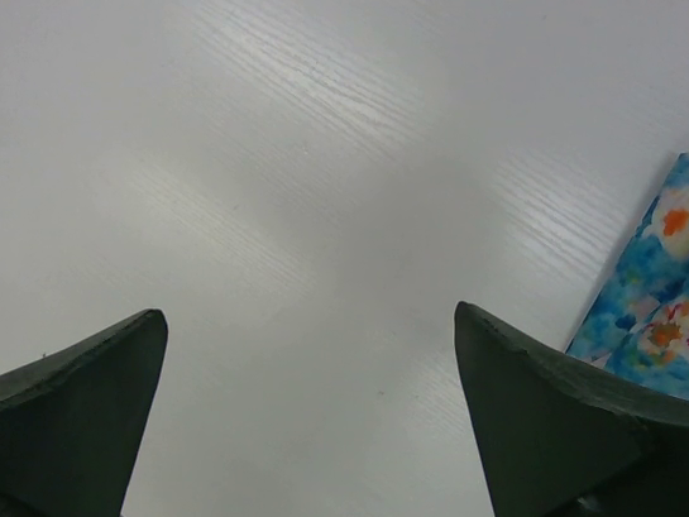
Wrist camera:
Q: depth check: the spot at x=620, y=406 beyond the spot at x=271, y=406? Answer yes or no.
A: no
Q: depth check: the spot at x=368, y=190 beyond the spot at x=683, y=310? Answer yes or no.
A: yes
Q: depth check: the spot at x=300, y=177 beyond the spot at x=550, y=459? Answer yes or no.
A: yes
